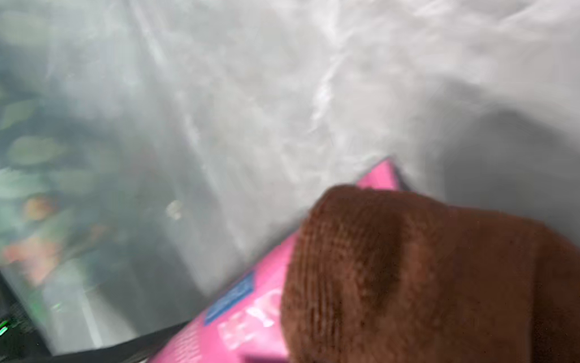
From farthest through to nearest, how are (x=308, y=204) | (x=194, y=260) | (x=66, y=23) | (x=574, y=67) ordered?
(x=66, y=23) → (x=194, y=260) → (x=308, y=204) → (x=574, y=67)

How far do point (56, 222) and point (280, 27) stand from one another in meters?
0.276

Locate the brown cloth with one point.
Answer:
(475, 317)

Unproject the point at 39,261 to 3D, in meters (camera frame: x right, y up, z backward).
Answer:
(-0.203, -0.063, -0.385)

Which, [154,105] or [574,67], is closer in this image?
[574,67]

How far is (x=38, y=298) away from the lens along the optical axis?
0.409m

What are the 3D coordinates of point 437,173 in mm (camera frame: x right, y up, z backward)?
(39, 2, -95)

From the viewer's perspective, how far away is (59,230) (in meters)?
0.334

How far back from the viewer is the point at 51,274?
1.205 ft

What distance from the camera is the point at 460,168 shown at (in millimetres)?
90

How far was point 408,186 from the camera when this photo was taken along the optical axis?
103mm

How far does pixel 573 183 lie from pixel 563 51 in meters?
0.026

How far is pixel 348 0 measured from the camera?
10.8 centimetres

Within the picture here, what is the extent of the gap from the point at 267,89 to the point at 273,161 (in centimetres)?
2.4

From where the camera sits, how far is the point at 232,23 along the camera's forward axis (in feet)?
0.485

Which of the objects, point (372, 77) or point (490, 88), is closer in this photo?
point (490, 88)

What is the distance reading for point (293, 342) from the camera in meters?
0.073
